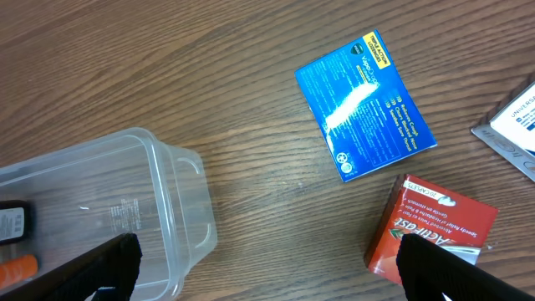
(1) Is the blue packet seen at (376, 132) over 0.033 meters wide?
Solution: yes
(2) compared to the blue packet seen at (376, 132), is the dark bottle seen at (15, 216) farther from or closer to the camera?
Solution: farther
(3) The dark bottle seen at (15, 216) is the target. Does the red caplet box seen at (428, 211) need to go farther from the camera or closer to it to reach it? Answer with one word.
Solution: farther
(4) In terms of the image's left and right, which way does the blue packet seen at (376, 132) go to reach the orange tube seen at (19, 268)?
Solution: left
